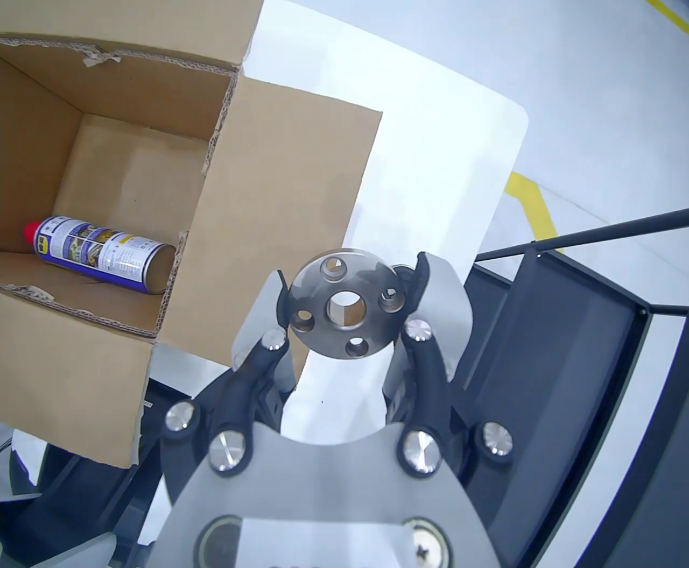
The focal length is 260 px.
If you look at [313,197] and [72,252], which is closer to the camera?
[313,197]

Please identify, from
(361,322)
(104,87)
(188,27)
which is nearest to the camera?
(361,322)

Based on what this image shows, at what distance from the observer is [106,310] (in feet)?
0.730

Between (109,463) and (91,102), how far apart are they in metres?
0.422

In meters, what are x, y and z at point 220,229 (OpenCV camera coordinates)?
(-0.090, -0.035, 0.202)

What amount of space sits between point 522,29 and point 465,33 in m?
0.283

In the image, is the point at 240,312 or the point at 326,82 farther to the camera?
the point at 326,82

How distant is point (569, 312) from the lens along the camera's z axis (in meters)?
0.585

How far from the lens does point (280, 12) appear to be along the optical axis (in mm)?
362

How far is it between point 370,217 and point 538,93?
4.126ft

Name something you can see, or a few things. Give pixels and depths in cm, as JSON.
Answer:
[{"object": "round metal flange", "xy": [366, 281], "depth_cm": 10.7}]

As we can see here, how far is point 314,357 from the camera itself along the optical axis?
37.1 centimetres

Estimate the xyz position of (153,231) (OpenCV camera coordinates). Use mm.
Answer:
(-253, -61, 353)

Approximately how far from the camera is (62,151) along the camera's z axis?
0.337 m

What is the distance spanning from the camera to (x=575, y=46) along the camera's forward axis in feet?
3.343

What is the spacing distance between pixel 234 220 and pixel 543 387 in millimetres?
760

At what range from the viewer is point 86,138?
1.141 feet

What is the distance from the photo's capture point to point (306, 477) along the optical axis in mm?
54
